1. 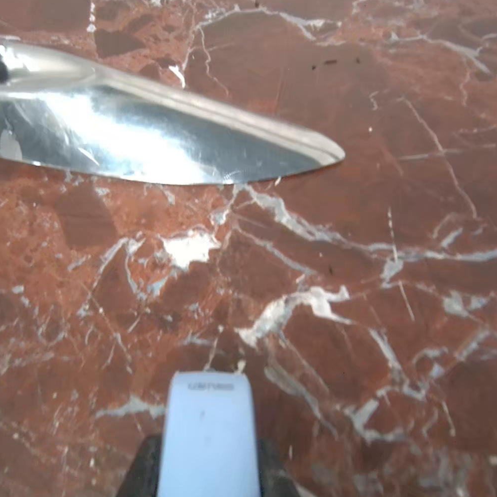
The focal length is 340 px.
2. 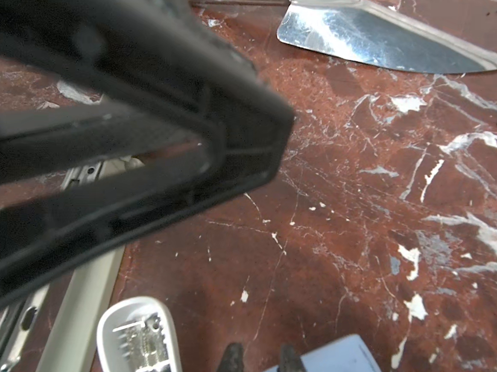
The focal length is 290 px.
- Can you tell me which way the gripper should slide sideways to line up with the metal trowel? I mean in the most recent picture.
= right
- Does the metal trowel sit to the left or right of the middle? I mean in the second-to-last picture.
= left
